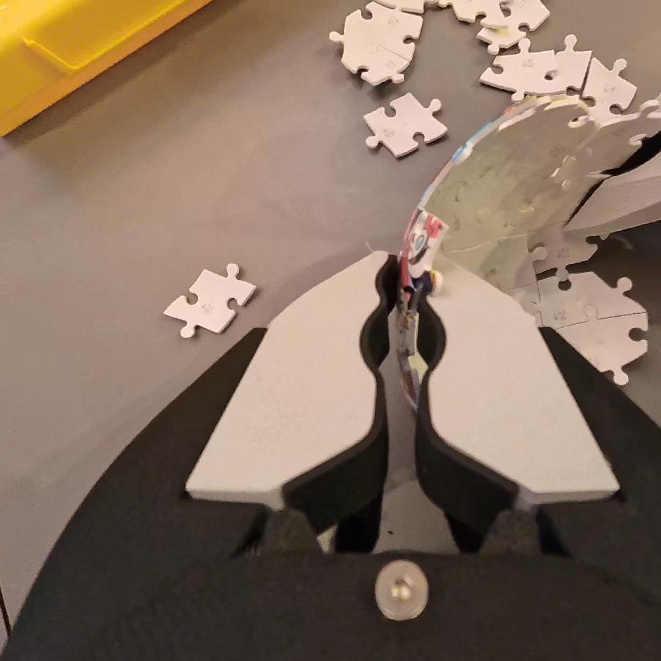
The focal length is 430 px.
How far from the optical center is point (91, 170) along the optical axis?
0.762ft

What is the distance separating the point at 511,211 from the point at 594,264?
0.200 feet

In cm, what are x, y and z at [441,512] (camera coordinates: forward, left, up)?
(18.7, -4.9, -7.6)

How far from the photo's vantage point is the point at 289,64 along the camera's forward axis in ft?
0.698

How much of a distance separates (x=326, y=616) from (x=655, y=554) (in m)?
0.042

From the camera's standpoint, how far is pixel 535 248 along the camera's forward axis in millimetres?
166

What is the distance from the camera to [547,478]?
0.062 meters

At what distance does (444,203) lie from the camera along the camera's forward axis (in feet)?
0.423

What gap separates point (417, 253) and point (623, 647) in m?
0.084

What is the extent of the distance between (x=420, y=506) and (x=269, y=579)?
0.489 ft

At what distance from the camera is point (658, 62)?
172 millimetres

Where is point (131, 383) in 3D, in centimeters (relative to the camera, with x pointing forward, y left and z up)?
(22.1, 8.7, -2.2)

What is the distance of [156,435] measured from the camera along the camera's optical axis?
0.079 meters

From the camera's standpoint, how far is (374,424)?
0.074 m

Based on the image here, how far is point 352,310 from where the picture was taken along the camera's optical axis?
100mm

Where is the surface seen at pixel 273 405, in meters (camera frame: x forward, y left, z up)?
(0.081, 0.009, -0.012)

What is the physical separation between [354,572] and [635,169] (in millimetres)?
157
